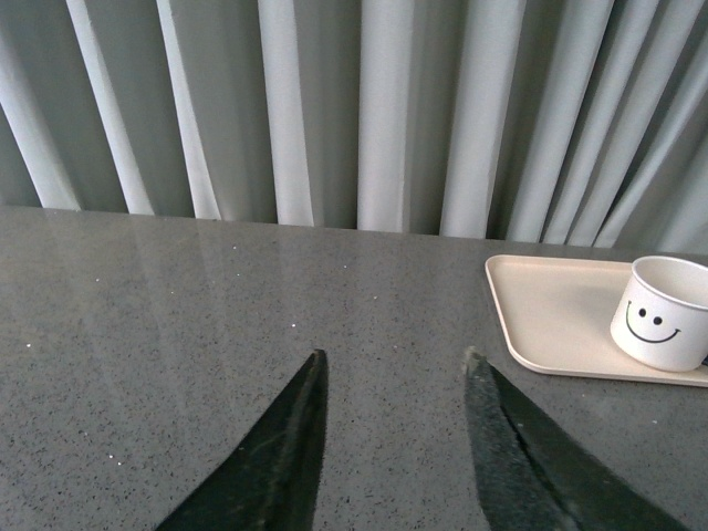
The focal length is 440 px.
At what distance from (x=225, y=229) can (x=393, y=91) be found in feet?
1.083

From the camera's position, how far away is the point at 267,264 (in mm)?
604

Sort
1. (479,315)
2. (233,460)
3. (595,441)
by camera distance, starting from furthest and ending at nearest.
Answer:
(479,315) > (595,441) > (233,460)

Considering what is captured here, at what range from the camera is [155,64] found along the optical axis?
23.90 inches

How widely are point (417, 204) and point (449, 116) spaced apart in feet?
0.449

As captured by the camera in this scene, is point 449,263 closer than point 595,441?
No

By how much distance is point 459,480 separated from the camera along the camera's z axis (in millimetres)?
332

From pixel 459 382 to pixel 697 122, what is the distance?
0.475 metres

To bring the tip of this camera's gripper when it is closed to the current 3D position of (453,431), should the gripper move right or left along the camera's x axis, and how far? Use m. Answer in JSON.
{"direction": "right", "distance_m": 0.075}

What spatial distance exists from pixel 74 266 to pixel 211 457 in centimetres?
39.8

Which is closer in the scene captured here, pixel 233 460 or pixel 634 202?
pixel 233 460

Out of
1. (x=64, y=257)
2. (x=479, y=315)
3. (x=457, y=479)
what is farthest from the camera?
(x=64, y=257)

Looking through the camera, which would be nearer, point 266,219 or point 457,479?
point 457,479

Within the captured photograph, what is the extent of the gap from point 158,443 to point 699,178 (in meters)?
0.729

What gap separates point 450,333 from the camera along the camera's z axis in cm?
48.3

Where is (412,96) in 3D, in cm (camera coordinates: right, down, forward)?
(7.7, -22.9, 57.4)

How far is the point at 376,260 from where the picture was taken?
0.620 metres

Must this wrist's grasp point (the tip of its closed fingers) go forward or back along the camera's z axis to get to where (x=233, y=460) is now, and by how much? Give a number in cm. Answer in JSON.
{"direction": "back", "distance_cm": 3.6}

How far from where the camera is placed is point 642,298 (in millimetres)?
425

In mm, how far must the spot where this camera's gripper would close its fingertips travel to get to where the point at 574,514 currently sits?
50

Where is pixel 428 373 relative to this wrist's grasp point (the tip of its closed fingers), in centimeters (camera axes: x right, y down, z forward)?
(6.5, 7.7, 32.7)

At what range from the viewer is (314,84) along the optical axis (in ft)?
1.915

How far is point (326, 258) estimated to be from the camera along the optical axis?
0.621m

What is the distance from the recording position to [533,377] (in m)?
0.426

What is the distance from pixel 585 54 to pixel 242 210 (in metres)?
0.528

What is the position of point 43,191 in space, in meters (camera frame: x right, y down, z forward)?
(-0.519, -0.135, 0.733)

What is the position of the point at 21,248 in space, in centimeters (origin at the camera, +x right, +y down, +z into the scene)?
(-48.4, -3.5, 63.9)
